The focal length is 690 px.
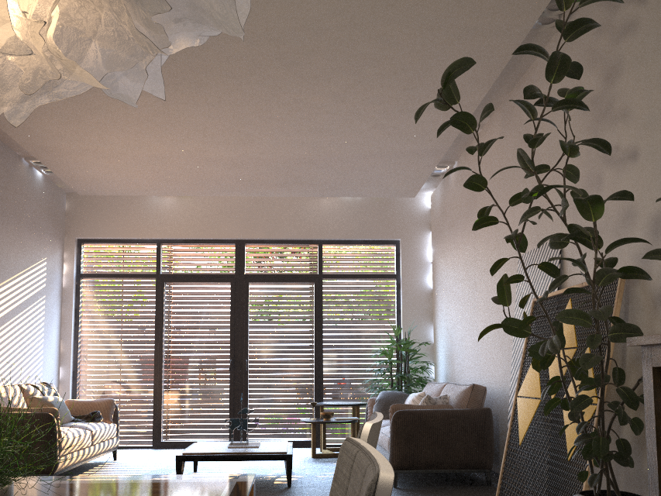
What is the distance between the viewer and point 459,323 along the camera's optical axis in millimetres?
8106

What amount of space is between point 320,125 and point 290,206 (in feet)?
10.1

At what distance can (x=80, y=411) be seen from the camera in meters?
7.79

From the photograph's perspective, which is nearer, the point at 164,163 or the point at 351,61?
the point at 351,61

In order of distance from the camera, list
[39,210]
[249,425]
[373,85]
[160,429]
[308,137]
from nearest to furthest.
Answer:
[373,85] → [249,425] → [308,137] → [39,210] → [160,429]

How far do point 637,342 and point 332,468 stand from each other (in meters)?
4.84

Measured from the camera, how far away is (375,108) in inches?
252

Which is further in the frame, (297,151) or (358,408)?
(358,408)

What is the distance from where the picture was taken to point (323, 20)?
4.84m

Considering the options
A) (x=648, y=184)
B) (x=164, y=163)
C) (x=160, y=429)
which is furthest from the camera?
(x=160, y=429)

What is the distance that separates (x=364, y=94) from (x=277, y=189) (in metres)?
3.23

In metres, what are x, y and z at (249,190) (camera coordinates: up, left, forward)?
(0.76, 1.07, 9.12)

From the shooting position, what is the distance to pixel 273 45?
5.18 meters

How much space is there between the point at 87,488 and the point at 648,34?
371cm

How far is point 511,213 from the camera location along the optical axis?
626 centimetres

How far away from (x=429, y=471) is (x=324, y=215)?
15.2ft

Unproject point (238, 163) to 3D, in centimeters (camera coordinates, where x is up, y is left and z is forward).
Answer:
(96, 106, 799)

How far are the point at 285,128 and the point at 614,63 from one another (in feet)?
11.0

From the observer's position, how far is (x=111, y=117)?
6555 millimetres

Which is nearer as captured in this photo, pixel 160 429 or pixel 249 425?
pixel 249 425

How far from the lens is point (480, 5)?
183 inches

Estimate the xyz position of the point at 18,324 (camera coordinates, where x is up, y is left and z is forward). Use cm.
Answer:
(-88, 361, 787)

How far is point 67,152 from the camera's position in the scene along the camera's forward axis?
7.54 meters
